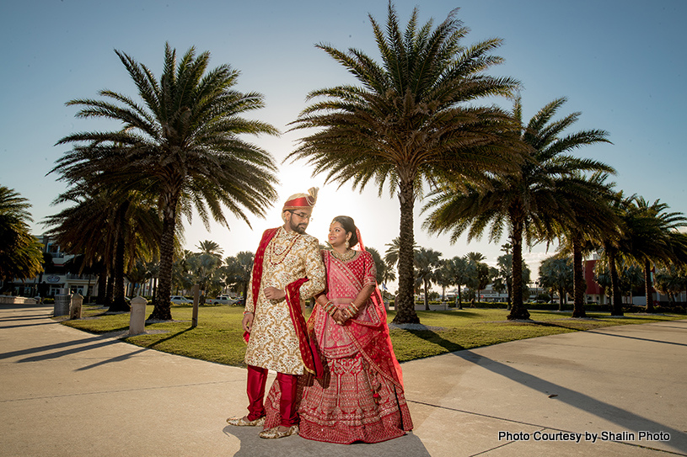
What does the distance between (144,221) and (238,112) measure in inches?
392

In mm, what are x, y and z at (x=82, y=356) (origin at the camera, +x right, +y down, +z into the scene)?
(-4648, 2279, 7066)

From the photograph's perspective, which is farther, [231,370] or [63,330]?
[63,330]

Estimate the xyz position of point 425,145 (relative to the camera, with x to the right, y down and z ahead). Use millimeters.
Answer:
(2645, -2700, 12852)

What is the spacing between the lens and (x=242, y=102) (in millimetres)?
15219

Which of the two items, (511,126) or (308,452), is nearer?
(308,452)

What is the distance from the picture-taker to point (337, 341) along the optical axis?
3492mm

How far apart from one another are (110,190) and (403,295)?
1236 cm

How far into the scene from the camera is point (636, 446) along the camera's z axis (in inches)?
120

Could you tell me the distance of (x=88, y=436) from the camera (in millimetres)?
3041

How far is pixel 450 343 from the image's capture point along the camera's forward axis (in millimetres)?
9258

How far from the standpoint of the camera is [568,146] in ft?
59.2

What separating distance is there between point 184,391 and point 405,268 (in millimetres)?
9900

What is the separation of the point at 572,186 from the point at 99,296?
3839 centimetres

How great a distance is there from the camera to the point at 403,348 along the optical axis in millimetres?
8258

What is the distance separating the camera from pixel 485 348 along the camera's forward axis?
8852 millimetres

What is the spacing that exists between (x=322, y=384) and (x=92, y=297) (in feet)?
188

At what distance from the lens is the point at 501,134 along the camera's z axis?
12828 millimetres

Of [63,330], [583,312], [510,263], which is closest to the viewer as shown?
[63,330]

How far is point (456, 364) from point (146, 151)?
13.1m

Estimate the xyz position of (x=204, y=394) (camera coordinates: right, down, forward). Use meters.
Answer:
(-1.56, 1.87, 4.46)

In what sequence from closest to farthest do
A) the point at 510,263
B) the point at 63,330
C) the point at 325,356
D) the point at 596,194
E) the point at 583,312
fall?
the point at 325,356, the point at 63,330, the point at 596,194, the point at 583,312, the point at 510,263

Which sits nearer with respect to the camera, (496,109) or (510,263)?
(496,109)
